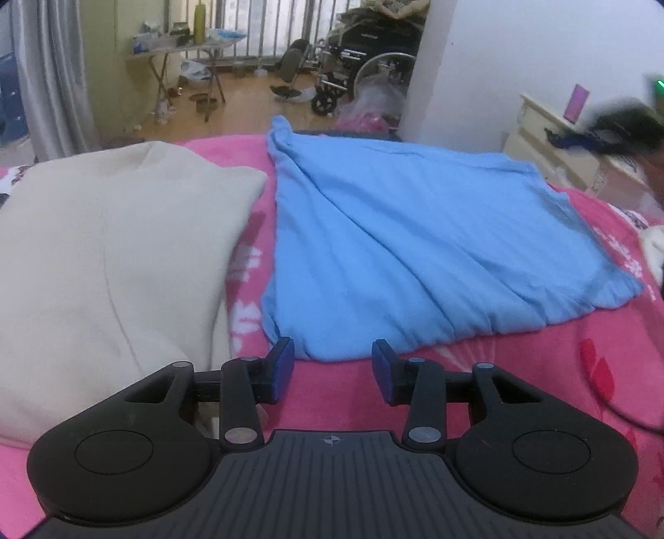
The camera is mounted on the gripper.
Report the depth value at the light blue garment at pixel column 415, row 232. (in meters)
0.269 m

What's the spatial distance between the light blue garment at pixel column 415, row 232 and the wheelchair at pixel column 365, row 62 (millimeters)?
1575 mm

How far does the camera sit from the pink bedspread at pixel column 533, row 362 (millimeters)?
206 mm

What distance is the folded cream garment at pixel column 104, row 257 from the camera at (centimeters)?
13.8 cm

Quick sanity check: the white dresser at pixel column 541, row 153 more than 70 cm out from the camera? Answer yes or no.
Yes

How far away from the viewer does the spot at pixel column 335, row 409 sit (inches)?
6.4 in

